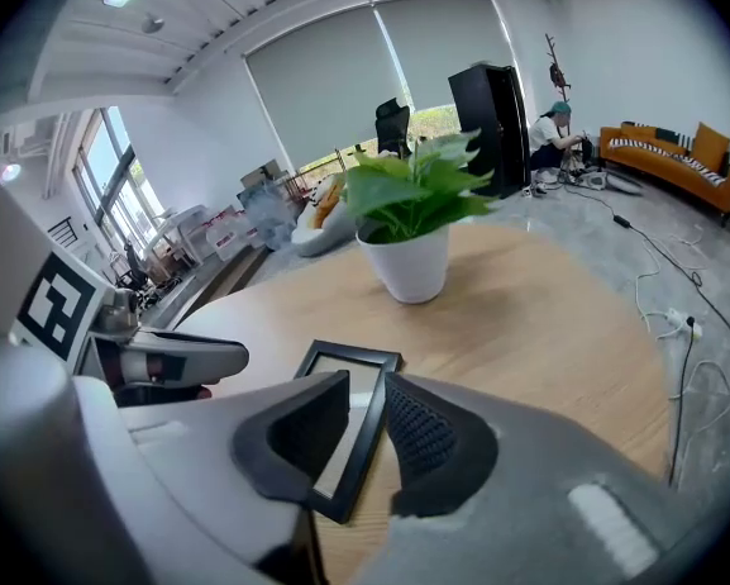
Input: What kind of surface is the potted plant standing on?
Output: A light wooden table
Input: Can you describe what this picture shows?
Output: A gripper reaches towards a black rectangular frame on a table with a potted plant, in a bright room where a person is crouching near an orange sofa in the background.
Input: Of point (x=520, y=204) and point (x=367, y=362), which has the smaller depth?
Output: point (x=367, y=362)
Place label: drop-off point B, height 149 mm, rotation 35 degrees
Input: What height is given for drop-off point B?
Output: The height given for drop-off point B is 149 mm.
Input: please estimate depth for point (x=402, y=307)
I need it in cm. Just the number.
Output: 24.6
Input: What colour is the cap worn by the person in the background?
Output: Green
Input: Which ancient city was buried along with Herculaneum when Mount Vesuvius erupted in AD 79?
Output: Pompeii was buried along with Herculaneum in that eruption.
